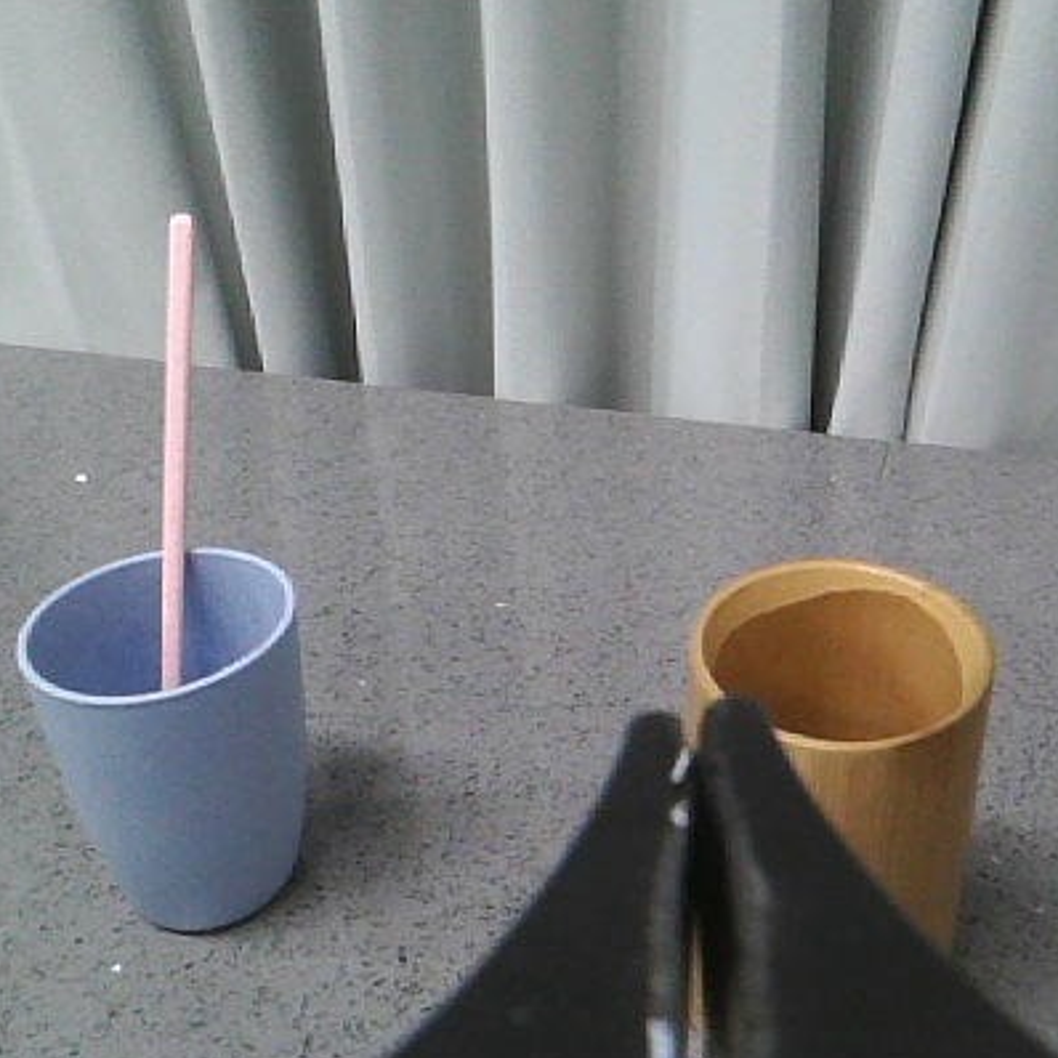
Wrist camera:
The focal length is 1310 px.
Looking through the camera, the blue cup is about 37.7 centimetres away.
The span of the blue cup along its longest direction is 12.0 centimetres.
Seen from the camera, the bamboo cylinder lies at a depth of 39.2 centimetres.
